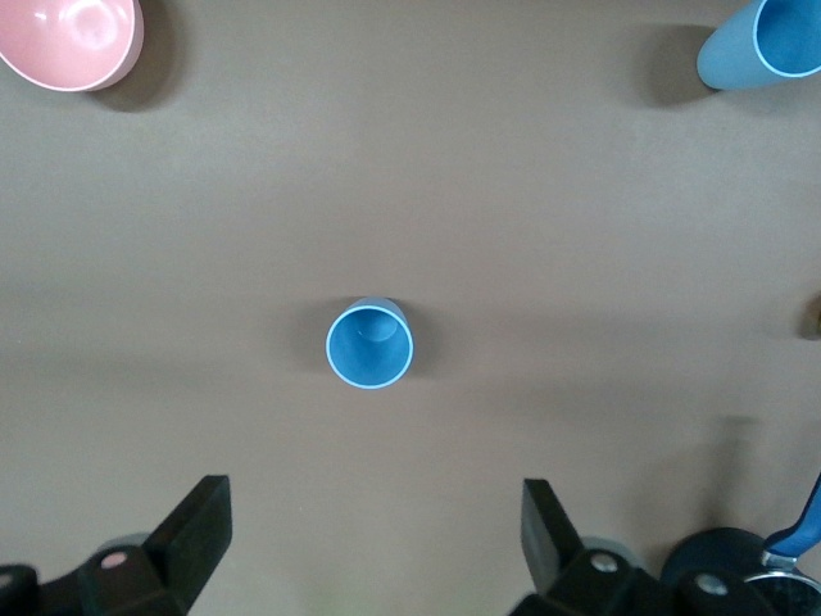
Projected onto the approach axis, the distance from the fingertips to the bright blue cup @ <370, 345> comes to 15 in.
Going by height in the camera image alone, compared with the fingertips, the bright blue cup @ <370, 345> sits higher.
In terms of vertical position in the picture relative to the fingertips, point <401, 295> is further up.
